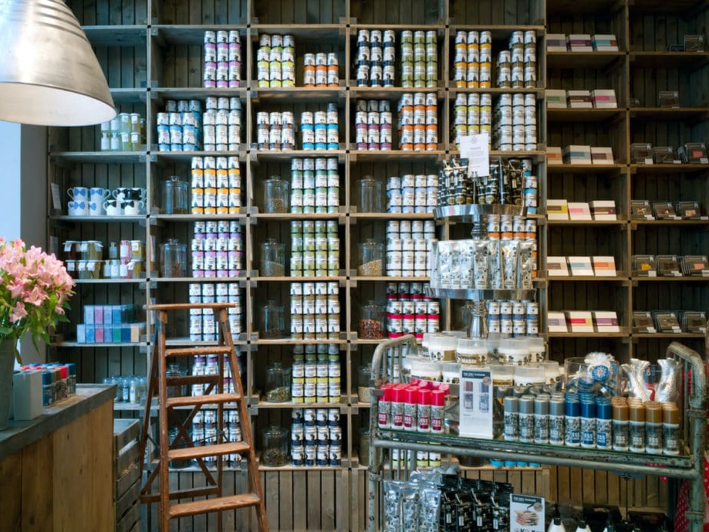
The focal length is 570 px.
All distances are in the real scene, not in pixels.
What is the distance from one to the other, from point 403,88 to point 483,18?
3.40ft

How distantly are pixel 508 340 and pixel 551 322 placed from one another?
2.30m

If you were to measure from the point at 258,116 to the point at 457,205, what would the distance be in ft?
7.47

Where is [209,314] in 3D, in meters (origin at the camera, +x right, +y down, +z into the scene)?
(-1.02, 0.34, 4.01)

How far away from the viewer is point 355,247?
4.39m

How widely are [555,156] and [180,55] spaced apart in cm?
296

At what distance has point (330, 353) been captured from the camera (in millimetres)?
4033

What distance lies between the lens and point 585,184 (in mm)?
4573

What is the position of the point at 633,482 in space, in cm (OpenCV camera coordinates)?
(204, 159, 424)

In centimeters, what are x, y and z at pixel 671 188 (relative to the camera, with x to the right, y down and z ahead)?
(251, -61, 459)

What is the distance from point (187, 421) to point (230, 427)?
443 mm

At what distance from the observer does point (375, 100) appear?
4.17 m

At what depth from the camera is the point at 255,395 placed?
3963 mm

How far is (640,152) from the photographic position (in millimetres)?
4337

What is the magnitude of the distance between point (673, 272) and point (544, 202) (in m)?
1.16

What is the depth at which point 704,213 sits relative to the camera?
4374mm

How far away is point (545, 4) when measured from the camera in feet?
13.7

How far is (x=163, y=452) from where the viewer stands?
3.04m
